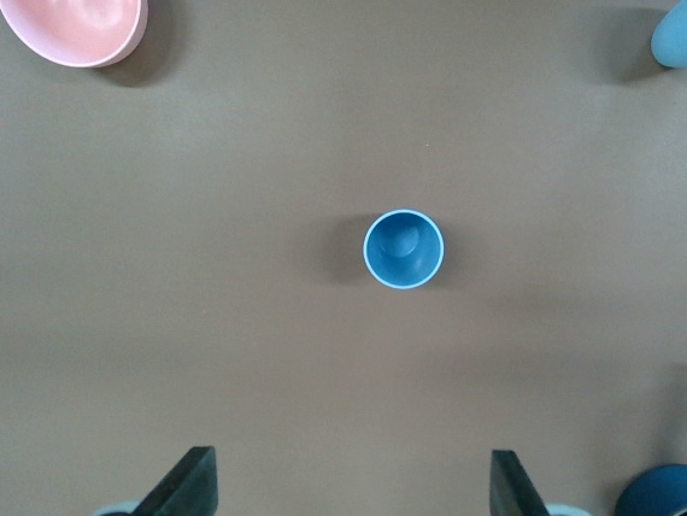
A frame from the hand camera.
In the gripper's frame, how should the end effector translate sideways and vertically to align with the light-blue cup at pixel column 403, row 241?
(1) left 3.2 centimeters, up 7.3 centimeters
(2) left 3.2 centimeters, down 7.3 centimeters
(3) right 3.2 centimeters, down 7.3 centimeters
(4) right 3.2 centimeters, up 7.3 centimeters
4
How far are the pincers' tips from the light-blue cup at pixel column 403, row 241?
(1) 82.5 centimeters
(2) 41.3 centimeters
2
